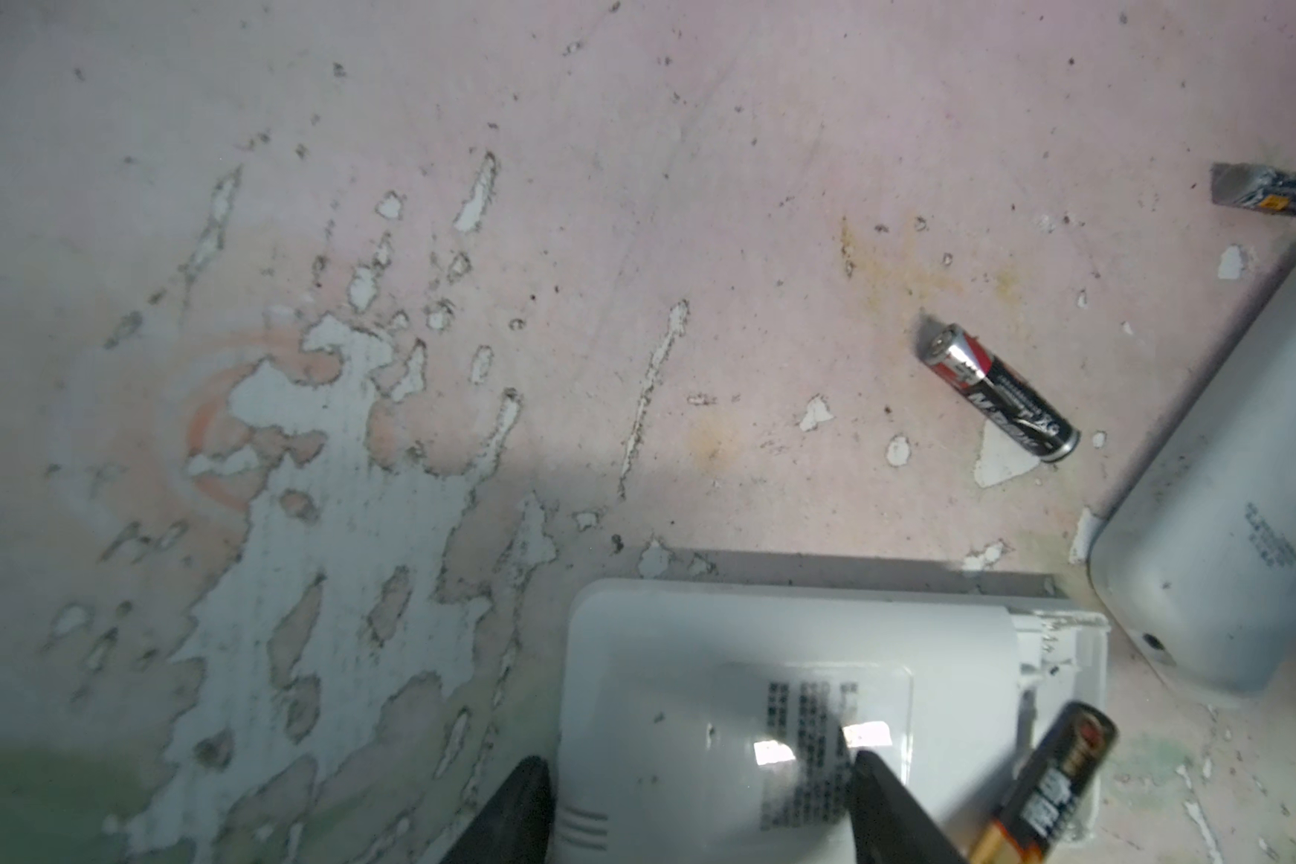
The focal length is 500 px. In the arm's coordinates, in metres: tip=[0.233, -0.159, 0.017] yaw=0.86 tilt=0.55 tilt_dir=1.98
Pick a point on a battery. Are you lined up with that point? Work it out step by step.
Battery: pixel (984, 379)
Going straight down, the gripper lands at: (690, 778)
Gap right in the image ≈ 0.074 m
Gap up in the image ≈ 0.075 m
Image right, in the arm's axes = (cos(yaw), sin(yaw)) = (cos(0.86), sin(0.86)) = (0.652, 0.758)
Image up, in the arm's axes = (-sin(yaw), cos(yaw)) = (-0.758, 0.652)
Move = gap right × image right + gap up × image up = 0.074 × (0.652, 0.758) + 0.075 × (-0.758, 0.652) = (-0.009, 0.105) m
New position = tip + move = (0.233, -0.159) + (-0.009, 0.105) = (0.224, -0.054) m
Distance to move = √((-0.009)² + 0.105²) = 0.105 m
Lined up (within 0.02 m)? 0.105 ≥ 0.02, so no
